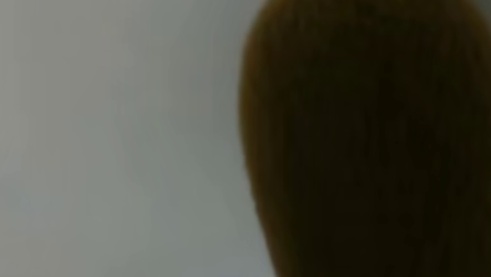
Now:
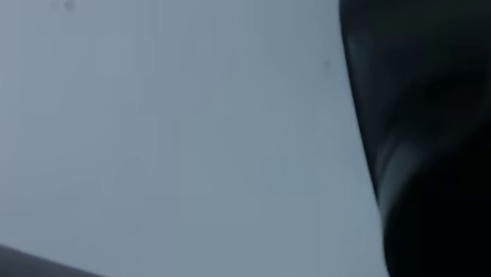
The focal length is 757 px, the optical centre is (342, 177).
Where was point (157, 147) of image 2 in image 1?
out of view
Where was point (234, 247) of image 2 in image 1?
out of view
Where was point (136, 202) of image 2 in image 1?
out of view
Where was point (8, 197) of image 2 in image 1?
out of view
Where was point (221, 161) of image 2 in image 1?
out of view
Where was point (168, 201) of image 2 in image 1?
out of view
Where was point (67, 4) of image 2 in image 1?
out of view
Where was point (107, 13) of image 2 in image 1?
out of view
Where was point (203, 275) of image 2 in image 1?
out of view
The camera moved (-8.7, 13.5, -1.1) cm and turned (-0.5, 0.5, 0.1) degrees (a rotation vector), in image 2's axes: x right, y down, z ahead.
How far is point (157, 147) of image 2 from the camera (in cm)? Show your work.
Same point in image 1: out of view, so can't triangulate
Depth ≈ 25.1 cm
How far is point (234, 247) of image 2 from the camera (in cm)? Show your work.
Same point in image 1: out of view, so can't triangulate
Depth ≈ 26.6 cm
